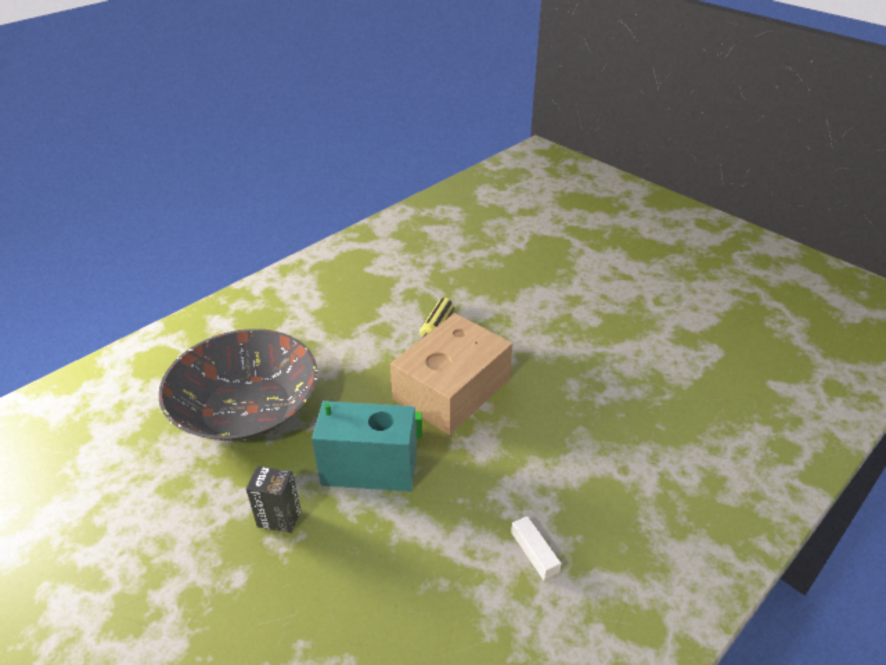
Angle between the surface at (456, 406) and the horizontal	90 deg
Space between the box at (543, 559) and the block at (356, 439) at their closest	4.6 in
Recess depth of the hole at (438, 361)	0.2 in
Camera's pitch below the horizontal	41 deg
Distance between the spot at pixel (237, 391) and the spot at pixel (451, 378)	10.7 in
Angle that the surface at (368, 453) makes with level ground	90 deg
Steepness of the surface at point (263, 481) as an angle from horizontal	0 deg
